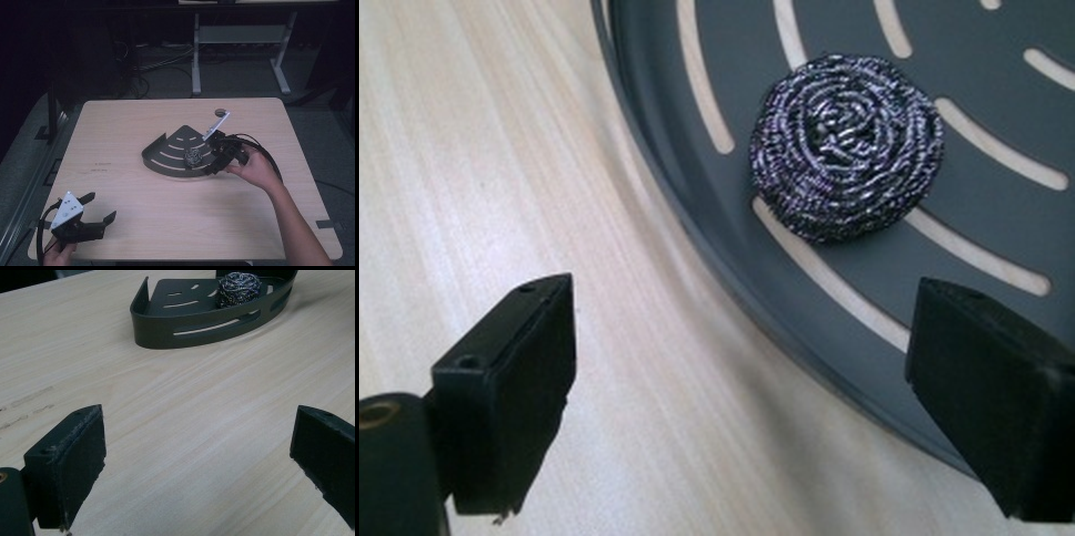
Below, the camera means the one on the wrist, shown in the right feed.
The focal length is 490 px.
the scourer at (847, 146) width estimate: 0.057 m
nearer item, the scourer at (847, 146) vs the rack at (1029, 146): the scourer
